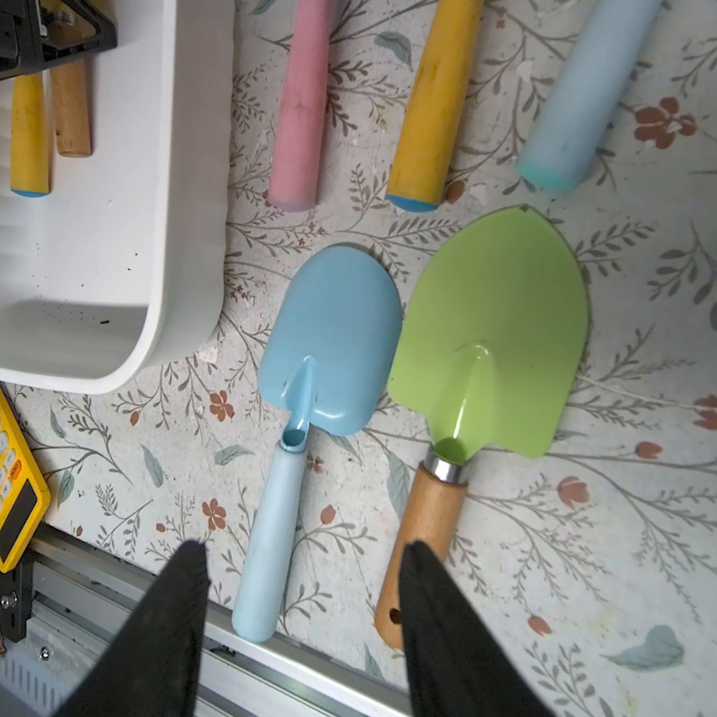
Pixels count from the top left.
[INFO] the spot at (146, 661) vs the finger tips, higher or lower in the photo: lower
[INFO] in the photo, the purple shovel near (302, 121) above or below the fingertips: above
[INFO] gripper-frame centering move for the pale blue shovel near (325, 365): right 1 centimeter / down 4 centimeters
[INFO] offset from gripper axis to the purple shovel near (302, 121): left 0 centimeters / up 6 centimeters
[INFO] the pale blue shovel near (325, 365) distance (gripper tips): 13 centimeters
